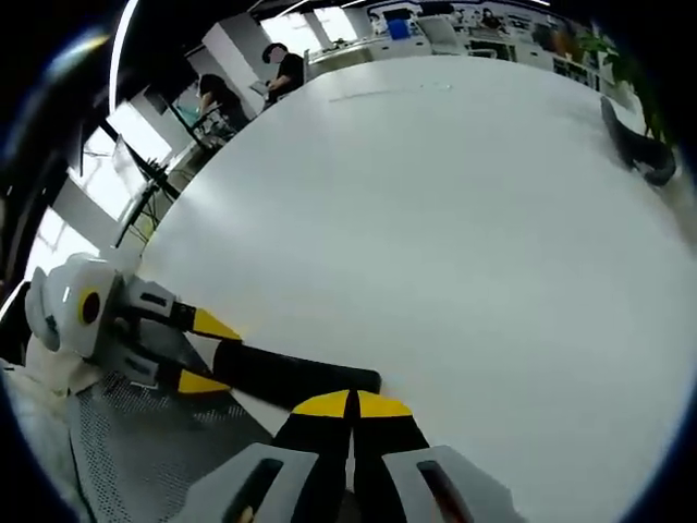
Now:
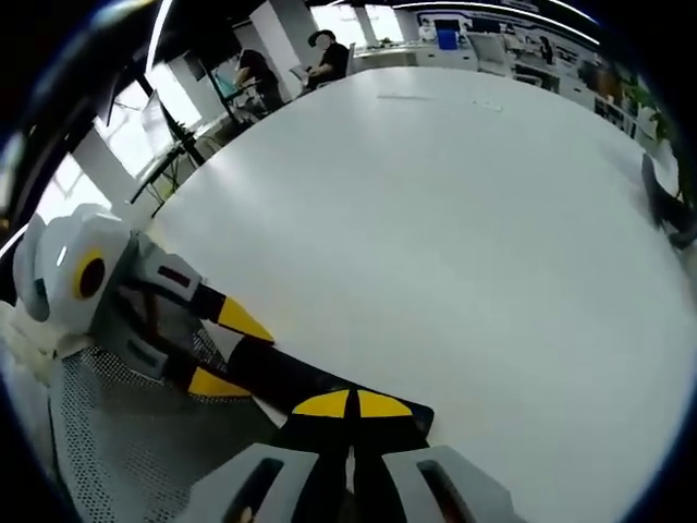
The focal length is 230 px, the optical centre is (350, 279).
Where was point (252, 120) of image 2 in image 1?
[219, 143]
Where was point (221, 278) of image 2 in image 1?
[203, 298]
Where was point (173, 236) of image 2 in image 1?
[157, 268]
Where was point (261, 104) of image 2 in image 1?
[226, 126]
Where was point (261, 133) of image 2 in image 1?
[229, 153]
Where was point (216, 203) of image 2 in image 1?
[192, 228]
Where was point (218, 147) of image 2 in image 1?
[191, 176]
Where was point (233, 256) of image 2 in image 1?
[211, 276]
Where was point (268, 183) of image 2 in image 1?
[237, 201]
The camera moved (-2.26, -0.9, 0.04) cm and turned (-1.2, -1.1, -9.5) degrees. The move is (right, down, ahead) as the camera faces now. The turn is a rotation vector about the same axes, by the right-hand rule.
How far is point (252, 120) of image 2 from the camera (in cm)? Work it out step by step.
Same point in image 1: (219, 143)
Lens distortion: too large to triangulate
Depth ≈ 157.3 cm
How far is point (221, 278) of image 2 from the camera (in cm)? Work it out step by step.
Same point in image 1: (203, 298)
Lens distortion: too large to triangulate
Depth ≈ 23.5 cm
